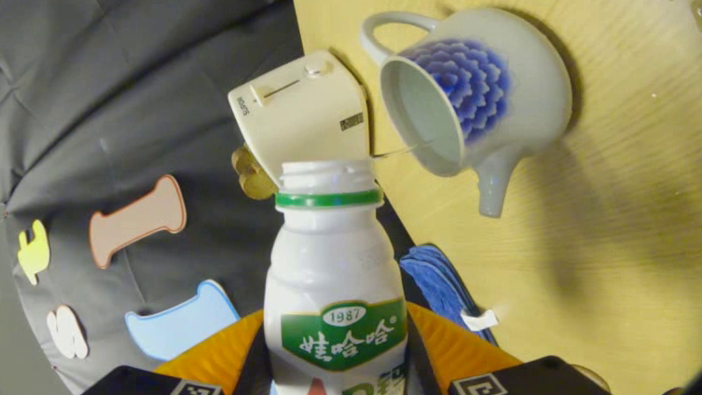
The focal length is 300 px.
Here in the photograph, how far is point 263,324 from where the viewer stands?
0.12m

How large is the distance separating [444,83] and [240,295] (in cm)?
55.6

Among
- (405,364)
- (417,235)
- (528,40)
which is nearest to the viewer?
(528,40)

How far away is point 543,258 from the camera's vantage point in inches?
7.27

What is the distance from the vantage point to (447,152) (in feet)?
0.41

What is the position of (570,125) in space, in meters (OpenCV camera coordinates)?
(0.107, -0.037, 0.112)

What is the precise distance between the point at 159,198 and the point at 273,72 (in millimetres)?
433

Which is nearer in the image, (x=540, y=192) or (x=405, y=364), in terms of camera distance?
(x=405, y=364)

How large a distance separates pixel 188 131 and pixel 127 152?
18.7 centimetres

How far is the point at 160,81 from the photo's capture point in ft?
1.44

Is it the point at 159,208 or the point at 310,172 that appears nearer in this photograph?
the point at 310,172

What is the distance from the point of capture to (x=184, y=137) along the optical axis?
0.52 metres

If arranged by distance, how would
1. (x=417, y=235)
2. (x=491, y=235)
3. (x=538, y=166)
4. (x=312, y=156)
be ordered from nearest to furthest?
(x=538, y=166) → (x=491, y=235) → (x=312, y=156) → (x=417, y=235)

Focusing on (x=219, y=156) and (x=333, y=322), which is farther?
(x=219, y=156)

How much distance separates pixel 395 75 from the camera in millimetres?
117

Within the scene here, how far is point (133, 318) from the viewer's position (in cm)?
49.4

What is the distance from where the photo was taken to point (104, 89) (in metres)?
0.40

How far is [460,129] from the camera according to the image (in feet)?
0.30

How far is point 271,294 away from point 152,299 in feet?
1.99

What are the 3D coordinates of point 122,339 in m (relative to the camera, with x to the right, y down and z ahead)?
(-0.536, 0.405, 0.479)

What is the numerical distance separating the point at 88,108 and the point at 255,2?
1.472 feet

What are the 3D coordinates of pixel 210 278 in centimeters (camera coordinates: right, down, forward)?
(-27.3, 18.5, 52.1)

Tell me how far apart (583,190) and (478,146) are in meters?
0.08
